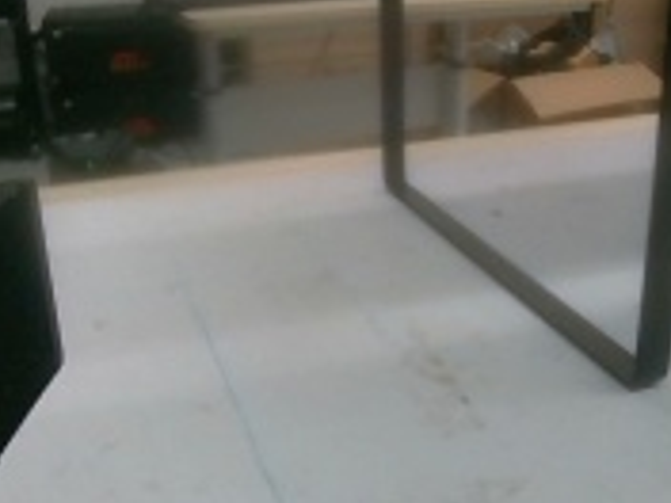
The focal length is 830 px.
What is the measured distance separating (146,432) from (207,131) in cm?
154.4

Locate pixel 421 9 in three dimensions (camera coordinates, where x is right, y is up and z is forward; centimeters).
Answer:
(4.0, 11.3, 37.5)

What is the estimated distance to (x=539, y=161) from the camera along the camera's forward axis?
0.44 metres

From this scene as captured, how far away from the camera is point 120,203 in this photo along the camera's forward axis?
0.40 metres

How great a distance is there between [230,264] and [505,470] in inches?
6.03

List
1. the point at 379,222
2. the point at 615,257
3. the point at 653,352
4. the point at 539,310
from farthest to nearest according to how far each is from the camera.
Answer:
the point at 379,222
the point at 615,257
the point at 539,310
the point at 653,352

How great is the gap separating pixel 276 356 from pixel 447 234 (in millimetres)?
113

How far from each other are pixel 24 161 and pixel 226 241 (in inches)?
100.97

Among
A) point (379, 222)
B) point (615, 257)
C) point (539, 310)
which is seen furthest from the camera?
point (379, 222)

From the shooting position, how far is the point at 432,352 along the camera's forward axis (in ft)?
0.88

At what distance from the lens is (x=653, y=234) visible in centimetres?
22.4

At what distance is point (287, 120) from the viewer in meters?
1.82

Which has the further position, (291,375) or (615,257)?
(615,257)

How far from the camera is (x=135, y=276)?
1.062 ft

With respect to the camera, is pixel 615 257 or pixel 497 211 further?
pixel 497 211

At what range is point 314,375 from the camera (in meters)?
0.26

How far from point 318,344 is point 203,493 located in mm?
75

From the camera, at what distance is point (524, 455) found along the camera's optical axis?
21.9 centimetres

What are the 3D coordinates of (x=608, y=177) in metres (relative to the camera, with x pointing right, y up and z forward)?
(0.140, 0.039, 0.418)

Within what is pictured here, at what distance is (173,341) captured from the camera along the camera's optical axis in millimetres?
278

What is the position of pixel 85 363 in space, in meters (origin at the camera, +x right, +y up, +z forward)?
(-0.078, -0.035, 0.267)

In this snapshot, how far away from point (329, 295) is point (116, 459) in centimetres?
10.6

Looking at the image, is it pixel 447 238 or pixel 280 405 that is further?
pixel 447 238
